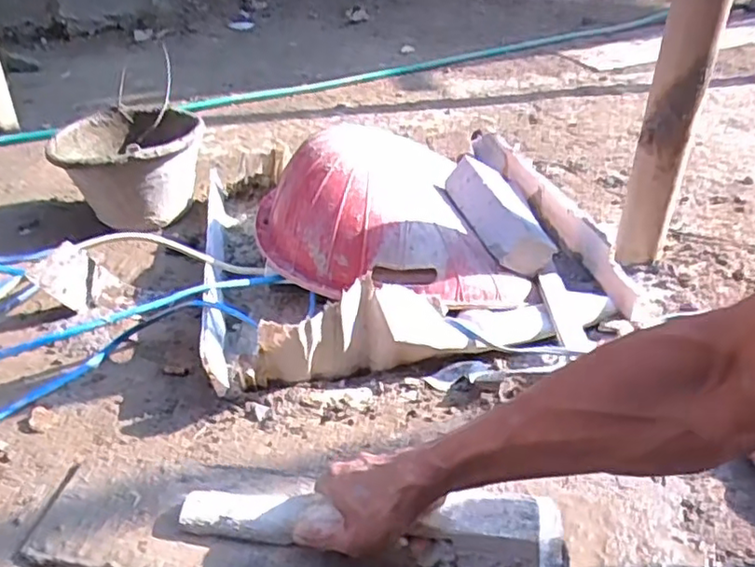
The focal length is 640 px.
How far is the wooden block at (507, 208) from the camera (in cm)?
90.6
